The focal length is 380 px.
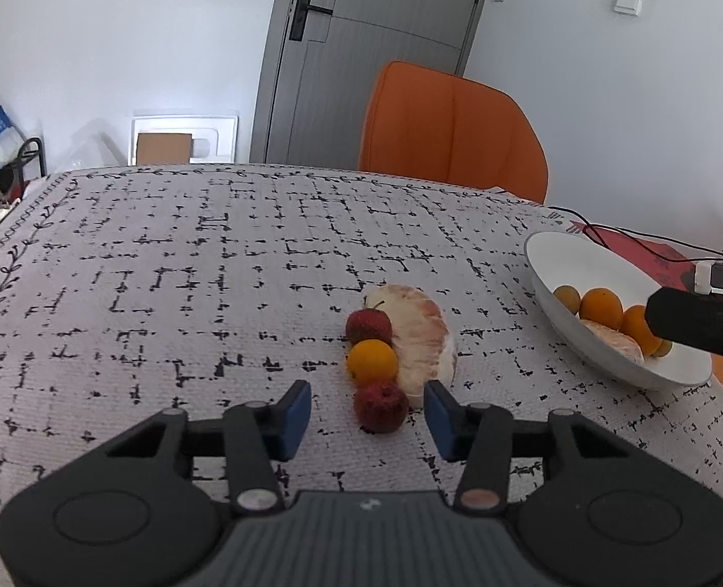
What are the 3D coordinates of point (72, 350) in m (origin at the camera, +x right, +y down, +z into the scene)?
(-0.153, 0.029, 0.157)

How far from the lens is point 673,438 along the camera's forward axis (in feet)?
0.64

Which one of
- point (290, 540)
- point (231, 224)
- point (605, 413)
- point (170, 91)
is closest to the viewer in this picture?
point (290, 540)

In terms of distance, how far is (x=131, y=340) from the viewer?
17.4 cm

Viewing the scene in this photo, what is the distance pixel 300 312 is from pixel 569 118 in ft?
3.96

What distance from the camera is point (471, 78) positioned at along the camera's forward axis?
1.49 m

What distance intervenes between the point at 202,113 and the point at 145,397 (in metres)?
1.57

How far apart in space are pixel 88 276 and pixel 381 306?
0.648 ft

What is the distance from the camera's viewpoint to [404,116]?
0.65 m

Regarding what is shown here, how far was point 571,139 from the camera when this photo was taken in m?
1.01

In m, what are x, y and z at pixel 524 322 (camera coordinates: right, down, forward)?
(0.123, 0.021, 0.269)

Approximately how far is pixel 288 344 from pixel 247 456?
13.0 centimetres

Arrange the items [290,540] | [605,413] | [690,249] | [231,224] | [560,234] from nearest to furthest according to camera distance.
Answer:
[290,540] → [605,413] → [231,224] → [560,234] → [690,249]

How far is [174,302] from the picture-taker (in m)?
0.20

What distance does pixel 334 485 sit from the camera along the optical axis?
0.14 m

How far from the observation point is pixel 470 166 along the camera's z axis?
0.78 meters

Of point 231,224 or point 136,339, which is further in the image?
point 231,224

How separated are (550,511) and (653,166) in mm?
1075

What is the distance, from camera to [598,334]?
229mm

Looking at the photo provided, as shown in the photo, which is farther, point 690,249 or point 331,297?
point 690,249

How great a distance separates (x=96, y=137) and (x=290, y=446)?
1.64 meters

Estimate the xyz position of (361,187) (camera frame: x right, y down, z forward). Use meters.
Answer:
(0.000, -0.120, 0.419)

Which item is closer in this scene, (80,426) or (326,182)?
(80,426)
